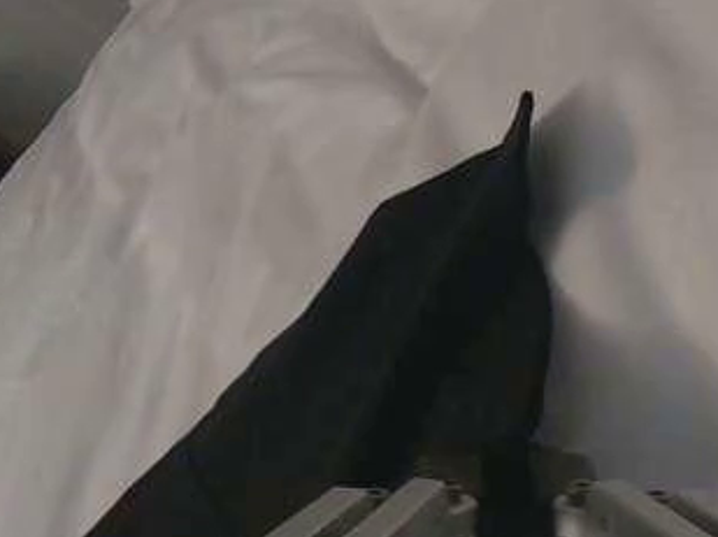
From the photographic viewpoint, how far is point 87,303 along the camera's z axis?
2.060 feet

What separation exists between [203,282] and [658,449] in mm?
334

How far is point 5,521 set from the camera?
51.2 cm

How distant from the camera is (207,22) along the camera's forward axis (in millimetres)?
782

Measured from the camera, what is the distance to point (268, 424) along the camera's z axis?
0.330 m

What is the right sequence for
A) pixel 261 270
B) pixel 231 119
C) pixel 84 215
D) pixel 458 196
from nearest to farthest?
pixel 458 196 < pixel 261 270 < pixel 231 119 < pixel 84 215

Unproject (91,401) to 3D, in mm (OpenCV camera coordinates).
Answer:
(-150, 75, 535)

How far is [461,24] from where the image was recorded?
0.463m

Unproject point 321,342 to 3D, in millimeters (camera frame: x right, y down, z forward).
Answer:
(-13, 27, 332)

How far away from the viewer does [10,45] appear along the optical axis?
319.7 cm

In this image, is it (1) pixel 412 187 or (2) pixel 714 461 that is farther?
(1) pixel 412 187

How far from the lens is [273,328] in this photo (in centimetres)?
42.0

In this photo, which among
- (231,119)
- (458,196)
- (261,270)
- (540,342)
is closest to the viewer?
(540,342)

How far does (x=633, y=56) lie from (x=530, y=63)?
5.8cm

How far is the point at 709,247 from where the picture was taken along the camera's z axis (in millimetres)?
229

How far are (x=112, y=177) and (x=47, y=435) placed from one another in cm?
25.8

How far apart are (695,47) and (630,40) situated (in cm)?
3.3

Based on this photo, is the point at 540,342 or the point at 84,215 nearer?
the point at 540,342

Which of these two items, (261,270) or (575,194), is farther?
(261,270)

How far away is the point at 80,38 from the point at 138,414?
119.25 inches

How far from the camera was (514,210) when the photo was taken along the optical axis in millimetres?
295

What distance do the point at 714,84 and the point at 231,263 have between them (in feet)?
0.974

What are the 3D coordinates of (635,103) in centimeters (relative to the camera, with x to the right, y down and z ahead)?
(8.8, -5.3, 28.1)
